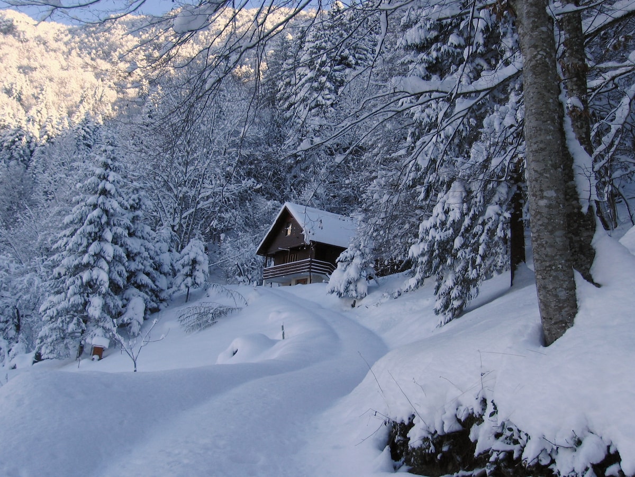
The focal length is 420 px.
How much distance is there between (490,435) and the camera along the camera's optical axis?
9.02 feet

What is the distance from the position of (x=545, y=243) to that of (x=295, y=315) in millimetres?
13593

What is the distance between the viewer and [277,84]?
489cm

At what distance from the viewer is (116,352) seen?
755 inches

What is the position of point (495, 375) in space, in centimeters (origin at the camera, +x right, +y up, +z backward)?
(127, -98, -303)

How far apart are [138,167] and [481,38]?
75.4 ft

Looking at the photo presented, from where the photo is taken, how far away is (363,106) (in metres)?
5.19

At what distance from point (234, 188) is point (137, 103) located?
22.5 metres

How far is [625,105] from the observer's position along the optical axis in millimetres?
4531

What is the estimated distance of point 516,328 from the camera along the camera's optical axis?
3490 mm

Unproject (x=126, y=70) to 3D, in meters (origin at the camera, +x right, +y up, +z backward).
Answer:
(-1.73, 1.52, -3.85)

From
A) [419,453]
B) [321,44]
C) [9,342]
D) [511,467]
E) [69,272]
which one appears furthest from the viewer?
[9,342]

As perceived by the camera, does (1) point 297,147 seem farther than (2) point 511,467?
Yes

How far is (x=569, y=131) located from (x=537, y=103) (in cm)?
45

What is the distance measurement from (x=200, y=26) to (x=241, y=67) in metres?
1.15

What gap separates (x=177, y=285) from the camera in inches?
945

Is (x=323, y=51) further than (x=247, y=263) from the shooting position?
No

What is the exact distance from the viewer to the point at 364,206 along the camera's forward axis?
17625mm

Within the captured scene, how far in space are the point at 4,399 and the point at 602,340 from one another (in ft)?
16.6

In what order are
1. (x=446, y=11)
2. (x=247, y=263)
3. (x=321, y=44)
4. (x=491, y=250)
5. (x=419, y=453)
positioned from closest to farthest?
(x=419, y=453) < (x=446, y=11) < (x=321, y=44) < (x=491, y=250) < (x=247, y=263)

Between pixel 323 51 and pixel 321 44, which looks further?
pixel 321 44

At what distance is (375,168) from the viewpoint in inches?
666

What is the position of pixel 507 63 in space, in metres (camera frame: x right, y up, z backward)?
(2.57, 2.36, -5.71)
